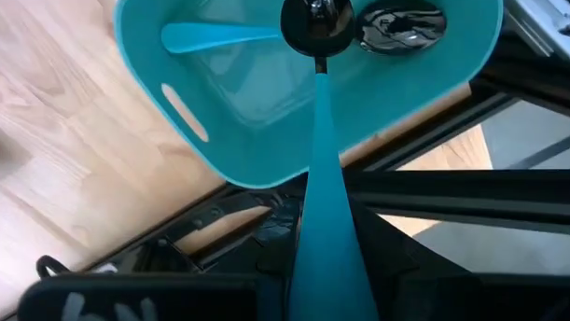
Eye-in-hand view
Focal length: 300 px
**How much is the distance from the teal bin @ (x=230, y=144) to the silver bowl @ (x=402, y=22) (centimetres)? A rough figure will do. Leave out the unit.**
16

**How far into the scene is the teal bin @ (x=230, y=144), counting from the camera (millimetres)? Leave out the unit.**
246

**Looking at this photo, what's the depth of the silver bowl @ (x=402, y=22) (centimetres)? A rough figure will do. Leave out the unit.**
23

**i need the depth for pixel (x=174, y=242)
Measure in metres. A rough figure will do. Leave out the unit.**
0.31

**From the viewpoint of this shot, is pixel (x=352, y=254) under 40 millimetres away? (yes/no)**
No

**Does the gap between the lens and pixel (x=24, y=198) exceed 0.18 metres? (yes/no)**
Yes

